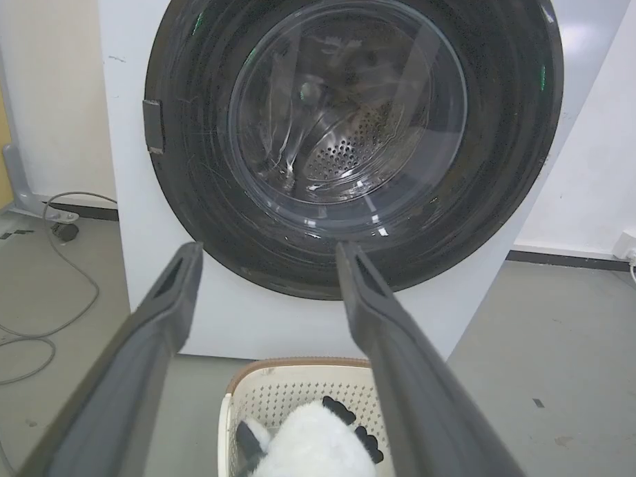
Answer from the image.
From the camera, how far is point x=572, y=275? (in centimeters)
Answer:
~121.8 cm
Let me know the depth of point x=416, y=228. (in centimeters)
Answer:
~50.6 cm
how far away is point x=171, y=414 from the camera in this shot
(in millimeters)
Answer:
~551 mm
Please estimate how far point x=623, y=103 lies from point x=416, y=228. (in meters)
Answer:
~0.930 m
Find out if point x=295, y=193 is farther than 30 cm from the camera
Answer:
yes
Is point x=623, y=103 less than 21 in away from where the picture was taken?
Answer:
no
